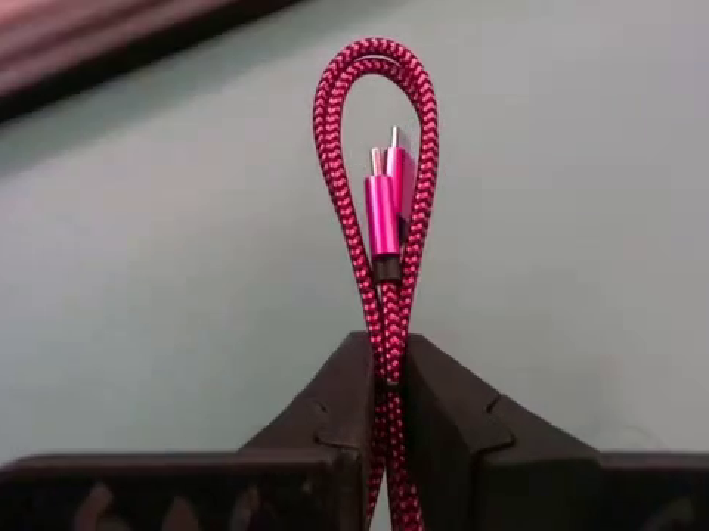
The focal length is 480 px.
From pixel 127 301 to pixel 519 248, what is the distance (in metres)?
0.12

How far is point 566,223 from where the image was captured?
0.491 ft

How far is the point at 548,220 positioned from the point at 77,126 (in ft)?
0.52

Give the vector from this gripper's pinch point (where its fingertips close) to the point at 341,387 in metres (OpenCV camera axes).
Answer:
(-0.010, -0.001, -0.033)

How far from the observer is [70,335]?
0.14 metres

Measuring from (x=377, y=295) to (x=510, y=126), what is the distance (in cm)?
9.7

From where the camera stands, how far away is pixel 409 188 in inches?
3.82

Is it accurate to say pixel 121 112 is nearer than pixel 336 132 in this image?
No

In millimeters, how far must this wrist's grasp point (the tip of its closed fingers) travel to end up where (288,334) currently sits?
41

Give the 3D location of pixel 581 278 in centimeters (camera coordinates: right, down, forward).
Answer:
(6.8, 0.4, 14.5)

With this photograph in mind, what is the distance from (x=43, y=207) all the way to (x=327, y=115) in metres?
0.11

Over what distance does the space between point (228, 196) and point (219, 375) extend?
0.185 feet

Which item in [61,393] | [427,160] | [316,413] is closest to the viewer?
[316,413]

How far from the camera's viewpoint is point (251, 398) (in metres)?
0.14

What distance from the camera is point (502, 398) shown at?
0.242ft

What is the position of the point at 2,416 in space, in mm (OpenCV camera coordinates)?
(-102, 44, 135)

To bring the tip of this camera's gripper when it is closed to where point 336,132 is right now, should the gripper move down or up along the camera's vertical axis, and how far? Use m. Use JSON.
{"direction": "up", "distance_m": 0.048}

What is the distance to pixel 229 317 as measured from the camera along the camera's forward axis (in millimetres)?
143

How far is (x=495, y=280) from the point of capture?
0.14m

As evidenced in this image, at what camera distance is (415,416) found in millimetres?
82

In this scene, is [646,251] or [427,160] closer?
[427,160]

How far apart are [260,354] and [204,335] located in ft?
0.06

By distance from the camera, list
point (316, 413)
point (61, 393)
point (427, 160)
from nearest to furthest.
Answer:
point (316, 413) → point (427, 160) → point (61, 393)

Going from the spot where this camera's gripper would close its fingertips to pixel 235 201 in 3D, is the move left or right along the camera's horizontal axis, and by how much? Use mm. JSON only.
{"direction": "left", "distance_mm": 46}

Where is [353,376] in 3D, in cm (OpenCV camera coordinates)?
(0.0, 1.9, 8.0)

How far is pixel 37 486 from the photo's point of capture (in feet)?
0.11

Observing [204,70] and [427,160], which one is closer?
[427,160]
